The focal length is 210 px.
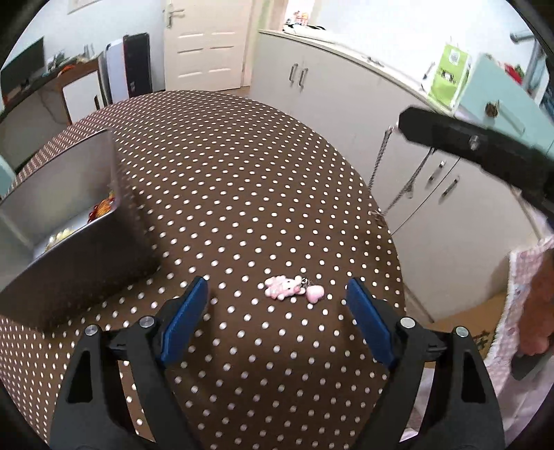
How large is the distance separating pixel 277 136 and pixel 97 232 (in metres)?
0.22

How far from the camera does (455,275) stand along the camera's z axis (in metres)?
0.59

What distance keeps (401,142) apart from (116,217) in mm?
782

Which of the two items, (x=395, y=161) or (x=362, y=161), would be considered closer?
(x=395, y=161)

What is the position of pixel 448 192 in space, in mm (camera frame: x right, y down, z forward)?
(567, -101, 535)

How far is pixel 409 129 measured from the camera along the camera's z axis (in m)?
0.08

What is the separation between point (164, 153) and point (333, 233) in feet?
0.61

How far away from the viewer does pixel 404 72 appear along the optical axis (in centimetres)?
77.3

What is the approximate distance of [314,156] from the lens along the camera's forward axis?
22.7 centimetres

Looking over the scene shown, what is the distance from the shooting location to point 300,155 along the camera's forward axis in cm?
22.3

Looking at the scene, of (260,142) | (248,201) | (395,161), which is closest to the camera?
(248,201)

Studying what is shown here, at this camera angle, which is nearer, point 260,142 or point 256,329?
point 256,329

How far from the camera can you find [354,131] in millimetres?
756

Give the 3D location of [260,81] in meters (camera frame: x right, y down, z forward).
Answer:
(-0.098, -0.803, 1.016)

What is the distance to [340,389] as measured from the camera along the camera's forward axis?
0.10 meters

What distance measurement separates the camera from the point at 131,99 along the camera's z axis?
10.48 inches

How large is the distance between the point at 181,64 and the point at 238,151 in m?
1.97
